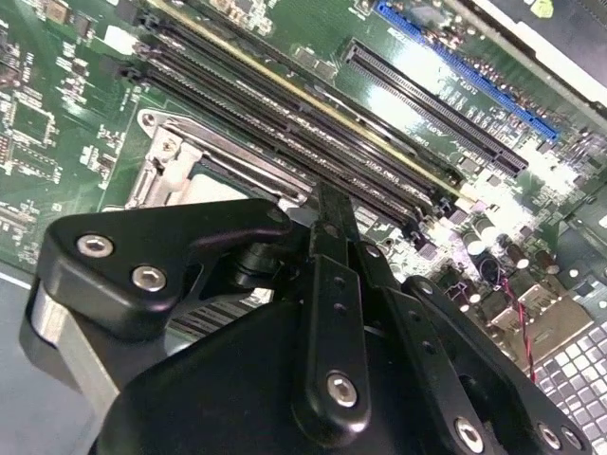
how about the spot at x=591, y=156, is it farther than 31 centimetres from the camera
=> nope
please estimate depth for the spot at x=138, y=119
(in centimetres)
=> 16.3 centimetres
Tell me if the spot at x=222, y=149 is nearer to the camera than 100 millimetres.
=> nope
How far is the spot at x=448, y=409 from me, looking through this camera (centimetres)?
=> 6.8 centimetres
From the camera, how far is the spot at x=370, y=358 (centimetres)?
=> 8.4 centimetres
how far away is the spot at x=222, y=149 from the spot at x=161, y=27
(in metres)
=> 0.052 metres
